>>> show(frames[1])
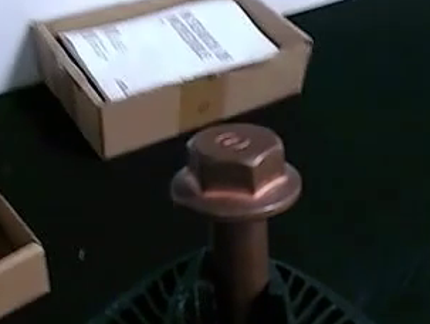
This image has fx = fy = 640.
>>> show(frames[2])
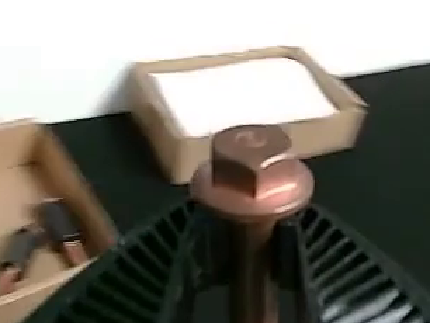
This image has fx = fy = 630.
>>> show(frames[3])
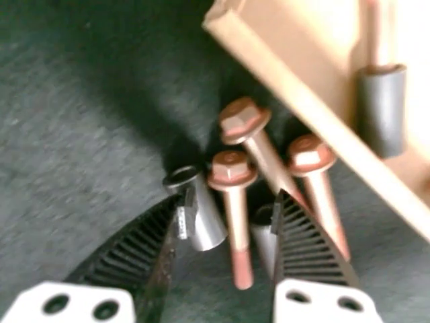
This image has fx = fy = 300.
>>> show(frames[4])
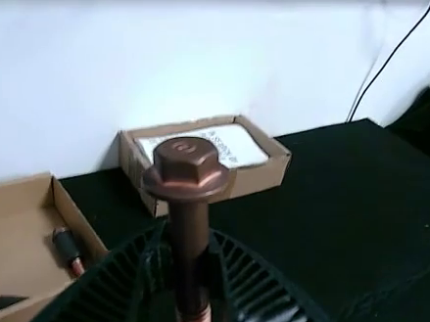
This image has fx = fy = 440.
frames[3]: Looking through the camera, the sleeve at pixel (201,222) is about 0.115 m away.
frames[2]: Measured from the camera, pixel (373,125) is 0.615 m away.
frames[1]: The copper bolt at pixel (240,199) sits 0.110 m from the camera.
